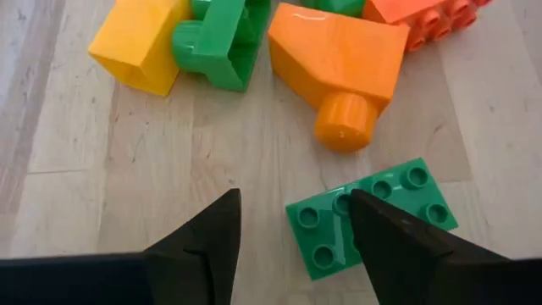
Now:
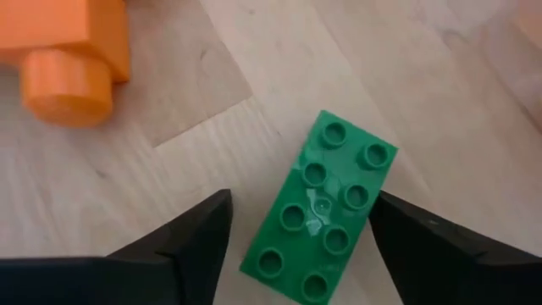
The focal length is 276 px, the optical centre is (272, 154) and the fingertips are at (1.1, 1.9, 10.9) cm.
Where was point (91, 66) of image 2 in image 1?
[371, 113]
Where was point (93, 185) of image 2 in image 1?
[317, 190]
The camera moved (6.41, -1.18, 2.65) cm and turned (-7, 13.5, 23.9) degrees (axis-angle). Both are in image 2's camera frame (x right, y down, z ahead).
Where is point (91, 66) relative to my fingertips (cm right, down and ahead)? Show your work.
Match in image 1: (371, 113)
Lens distortion: small
With the camera's turn undone = (371, 113) rotated by (7, -13.5, -23.9) degrees = (275, 58)
Shift in x = 275 - 91 = 184 px
Pixels from centre = 275 - 272 = 3 px
Depth = (focal length · move right - pixels from centre · move ahead) / shift = (276 · 6.41 - 3 · 2.65) / 184 = (1769.16 - 7.95) / 184 = 1761.21 / 184 = 9.6 cm
Right of the camera = (x - centre x) · depth / focal length = (91 - 272) · 9.6 / 276 = -6.3 cm
Down from the camera = (y - centre y) · depth / focal length = (66 - 154) · 9.6 / 276 = -3.1 cm
From the fingertips = (right, down, depth) - fingertips = (-6.3, -3.1, 9.6) - (1.1, 1.9, 10.9) = (-7.4, -5.0, -1.3) cm
Between the fingers? no
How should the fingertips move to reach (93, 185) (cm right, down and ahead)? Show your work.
Match in image 1: (317, 190)
Lens distortion: small
With the camera's turn undone = (317, 190) rotated by (7, -13.5, -23.9) degrees = (257, 149)
Shift in x = 257 - 93 = 164 px
Pixels from centre = 257 - 272 = -15 px
Depth = (focal length · move right - pixels from centre · move ahead) / shift = (276 · 6.41 - (-15) · 2.65) / 164 = (1769.16 - (-39.75)) / 164 = 1808.91 / 164 = 11.0 cm
Right of the camera = (x - centre x) · depth / focal length = (93 - 272) · 11.0 / 276 = -7.1 cm
Down from the camera = (y - centre y) · depth / focal length = (185 - 154) · 11.0 / 276 = 1.2 cm
From the fingertips = (right, down, depth) - fingertips = (-7.1, 1.2, 11.0) - (1.1, 1.9, 10.9) = (-8.2, -0.7, 0.1) cm
Between the fingers? no
